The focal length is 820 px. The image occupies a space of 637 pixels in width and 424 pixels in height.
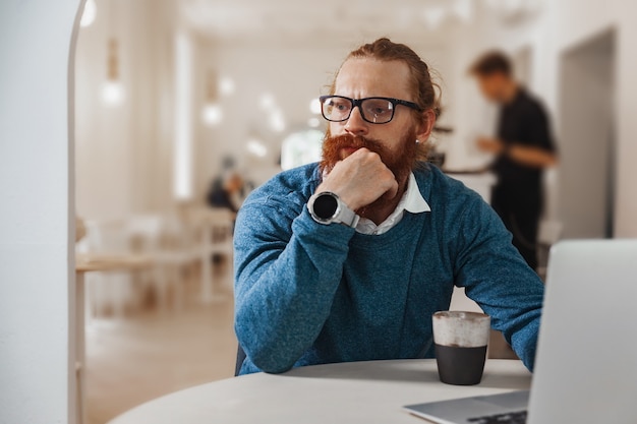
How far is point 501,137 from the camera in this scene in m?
5.46

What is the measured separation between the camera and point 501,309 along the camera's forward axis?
57.6 inches

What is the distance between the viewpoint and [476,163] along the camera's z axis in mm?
10547

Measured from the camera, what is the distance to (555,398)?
88 centimetres

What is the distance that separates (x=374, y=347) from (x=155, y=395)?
8.92ft

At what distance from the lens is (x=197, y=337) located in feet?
18.4

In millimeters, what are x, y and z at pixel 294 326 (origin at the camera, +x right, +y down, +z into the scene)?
(-38, 182, 1291)

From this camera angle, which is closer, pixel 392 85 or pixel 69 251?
pixel 392 85

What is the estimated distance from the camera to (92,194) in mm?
6934

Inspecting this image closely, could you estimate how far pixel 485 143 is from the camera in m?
5.34

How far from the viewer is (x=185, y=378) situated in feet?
14.2

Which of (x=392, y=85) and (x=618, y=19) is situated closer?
(x=392, y=85)

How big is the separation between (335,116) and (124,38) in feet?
22.3

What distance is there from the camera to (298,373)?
130 centimetres

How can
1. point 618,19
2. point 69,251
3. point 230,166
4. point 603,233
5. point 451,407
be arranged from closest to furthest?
point 451,407
point 69,251
point 618,19
point 603,233
point 230,166

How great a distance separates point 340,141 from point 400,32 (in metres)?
11.7

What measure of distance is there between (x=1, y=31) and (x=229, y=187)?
3.89 meters

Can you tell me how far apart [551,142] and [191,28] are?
8.20m

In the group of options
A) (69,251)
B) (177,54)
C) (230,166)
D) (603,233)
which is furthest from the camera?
(230,166)

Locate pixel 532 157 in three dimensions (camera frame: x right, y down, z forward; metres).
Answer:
(1.39, -0.36, 5.30)

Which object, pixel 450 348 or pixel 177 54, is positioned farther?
pixel 177 54

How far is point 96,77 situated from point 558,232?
427 centimetres

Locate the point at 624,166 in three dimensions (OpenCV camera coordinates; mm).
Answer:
(1990, -298, 5312)
